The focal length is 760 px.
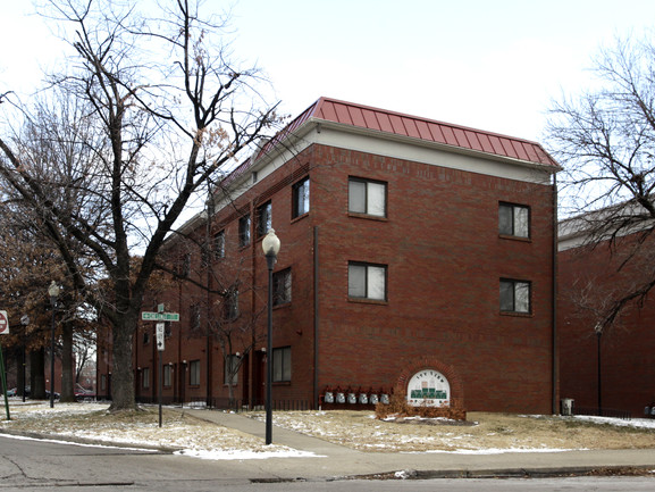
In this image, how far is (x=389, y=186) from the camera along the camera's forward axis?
88.8ft

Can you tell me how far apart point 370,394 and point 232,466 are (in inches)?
514

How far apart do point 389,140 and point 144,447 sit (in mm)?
15727

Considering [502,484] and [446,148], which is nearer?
[502,484]

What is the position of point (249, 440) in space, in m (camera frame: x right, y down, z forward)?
(-1.65, 4.08, 16.00)

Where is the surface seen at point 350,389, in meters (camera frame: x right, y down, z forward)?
(0.75, 4.75, 25.21)

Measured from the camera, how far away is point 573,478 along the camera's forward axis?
42.8 feet

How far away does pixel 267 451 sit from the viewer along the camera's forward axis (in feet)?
48.3

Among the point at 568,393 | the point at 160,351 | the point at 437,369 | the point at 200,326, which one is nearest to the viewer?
the point at 160,351

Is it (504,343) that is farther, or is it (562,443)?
(504,343)

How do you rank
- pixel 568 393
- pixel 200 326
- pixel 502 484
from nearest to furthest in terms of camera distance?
pixel 502 484
pixel 200 326
pixel 568 393

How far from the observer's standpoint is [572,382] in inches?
1487

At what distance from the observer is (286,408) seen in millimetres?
26062

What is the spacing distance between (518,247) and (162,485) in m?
21.9

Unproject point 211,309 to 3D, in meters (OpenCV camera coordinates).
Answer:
(-4.56, 2.50, 30.01)

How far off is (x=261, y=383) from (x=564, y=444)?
1502cm

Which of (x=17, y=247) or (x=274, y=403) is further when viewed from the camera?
(x=17, y=247)

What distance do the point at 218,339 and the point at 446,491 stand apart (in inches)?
765

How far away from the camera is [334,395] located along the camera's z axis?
81.4 ft

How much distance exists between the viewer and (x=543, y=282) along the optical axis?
99.3ft

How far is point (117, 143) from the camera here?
67.3 ft

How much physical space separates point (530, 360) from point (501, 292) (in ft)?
9.48

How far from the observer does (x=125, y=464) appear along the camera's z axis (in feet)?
41.1
